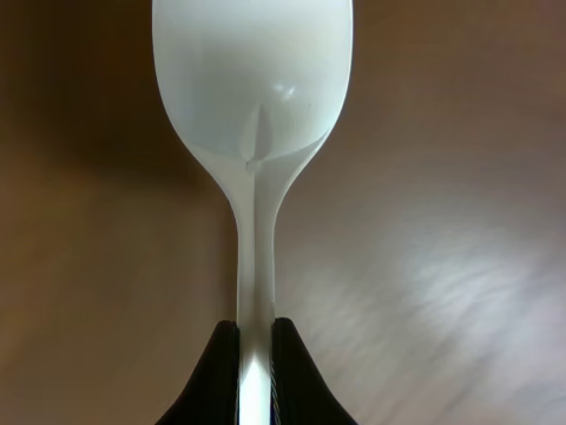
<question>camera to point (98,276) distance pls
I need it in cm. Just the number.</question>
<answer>13.5</answer>
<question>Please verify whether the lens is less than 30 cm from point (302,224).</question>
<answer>yes</answer>
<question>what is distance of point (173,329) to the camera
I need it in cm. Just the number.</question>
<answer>14.2</answer>
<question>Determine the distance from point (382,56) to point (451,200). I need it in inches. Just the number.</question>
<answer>2.0</answer>
